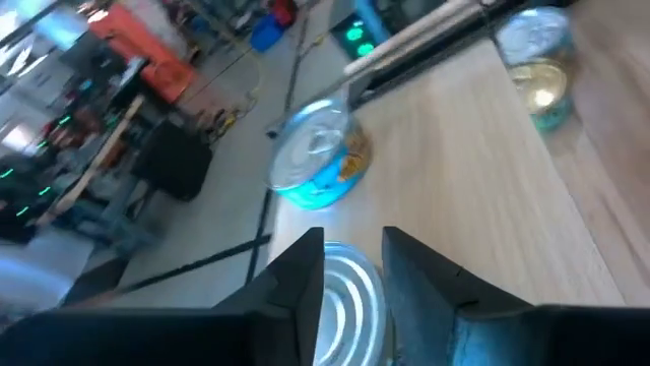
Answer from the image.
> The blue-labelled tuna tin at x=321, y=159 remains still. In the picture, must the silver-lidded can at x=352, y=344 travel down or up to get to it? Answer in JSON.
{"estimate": "up"}
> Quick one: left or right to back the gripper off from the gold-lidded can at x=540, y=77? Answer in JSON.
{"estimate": "left"}
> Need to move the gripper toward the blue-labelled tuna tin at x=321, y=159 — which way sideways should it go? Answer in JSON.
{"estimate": "left"}
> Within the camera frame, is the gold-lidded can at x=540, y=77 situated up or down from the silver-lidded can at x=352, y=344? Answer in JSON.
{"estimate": "up"}
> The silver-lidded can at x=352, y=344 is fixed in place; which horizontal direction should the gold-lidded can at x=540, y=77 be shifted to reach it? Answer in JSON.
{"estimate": "left"}
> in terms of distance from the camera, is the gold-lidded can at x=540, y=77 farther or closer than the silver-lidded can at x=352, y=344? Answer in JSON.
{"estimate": "farther"}
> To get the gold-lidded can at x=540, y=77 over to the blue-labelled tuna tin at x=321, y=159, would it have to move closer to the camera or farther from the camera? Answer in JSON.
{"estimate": "closer"}
